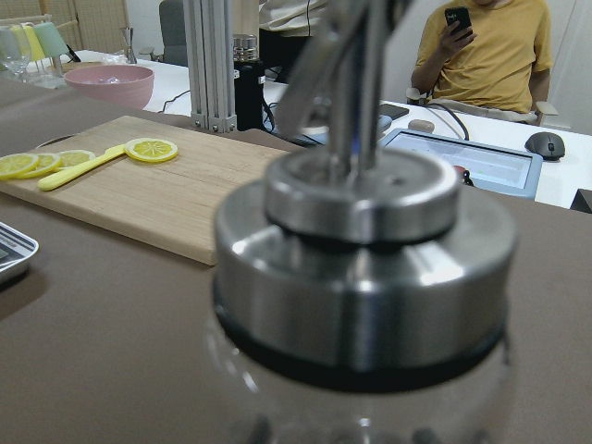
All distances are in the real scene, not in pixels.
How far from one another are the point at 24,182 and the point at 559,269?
1.809ft

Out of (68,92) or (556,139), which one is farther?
(556,139)

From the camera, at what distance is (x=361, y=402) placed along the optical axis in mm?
243

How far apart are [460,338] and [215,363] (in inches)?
6.24

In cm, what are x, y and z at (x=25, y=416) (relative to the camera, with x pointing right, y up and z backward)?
(-16.1, -11.6, -25.2)

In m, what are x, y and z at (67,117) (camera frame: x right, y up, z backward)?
(-0.375, 0.170, -0.699)

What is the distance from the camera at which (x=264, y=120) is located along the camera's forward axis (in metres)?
0.786

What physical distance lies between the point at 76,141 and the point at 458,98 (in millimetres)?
1514

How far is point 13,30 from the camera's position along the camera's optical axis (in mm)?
1087

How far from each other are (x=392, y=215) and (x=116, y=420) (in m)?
0.200

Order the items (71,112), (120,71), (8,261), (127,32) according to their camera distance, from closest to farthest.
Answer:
(8,261)
(71,112)
(120,71)
(127,32)

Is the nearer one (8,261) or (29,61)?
(8,261)

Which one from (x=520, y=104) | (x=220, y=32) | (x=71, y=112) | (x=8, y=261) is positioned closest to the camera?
(x=8, y=261)

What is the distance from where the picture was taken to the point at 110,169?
1.641 ft

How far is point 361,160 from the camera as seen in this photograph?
0.742 feet

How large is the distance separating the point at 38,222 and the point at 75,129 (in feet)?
0.909

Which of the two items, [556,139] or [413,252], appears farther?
[556,139]

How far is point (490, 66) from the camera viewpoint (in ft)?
5.440

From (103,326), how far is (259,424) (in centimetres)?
14.5

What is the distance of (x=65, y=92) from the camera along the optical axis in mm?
812

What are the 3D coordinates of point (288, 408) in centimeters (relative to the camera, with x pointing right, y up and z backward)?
(-0.5, -10.8, -24.7)

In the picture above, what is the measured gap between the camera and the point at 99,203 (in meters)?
0.435

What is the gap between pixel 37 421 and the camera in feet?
0.819
